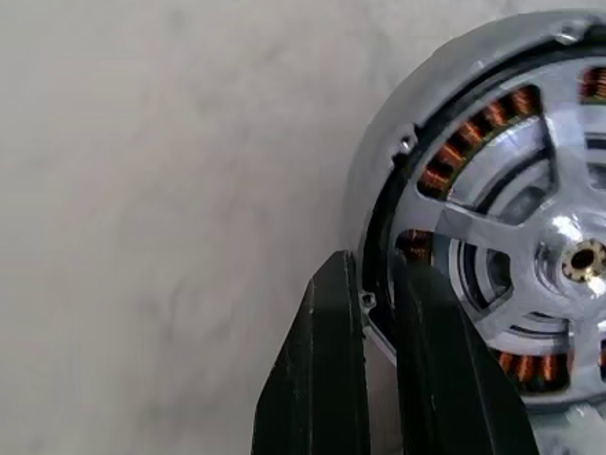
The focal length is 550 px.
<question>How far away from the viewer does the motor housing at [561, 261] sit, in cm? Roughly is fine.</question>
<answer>9 centimeters</answer>
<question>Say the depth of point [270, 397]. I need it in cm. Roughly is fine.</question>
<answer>7 centimeters</answer>
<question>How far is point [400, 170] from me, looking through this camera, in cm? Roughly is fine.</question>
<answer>9 centimeters</answer>
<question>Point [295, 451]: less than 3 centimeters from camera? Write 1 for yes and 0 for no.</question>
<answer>0</answer>
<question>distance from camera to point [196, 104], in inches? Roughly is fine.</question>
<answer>5 inches</answer>
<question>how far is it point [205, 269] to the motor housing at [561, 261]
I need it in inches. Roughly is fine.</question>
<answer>3 inches</answer>
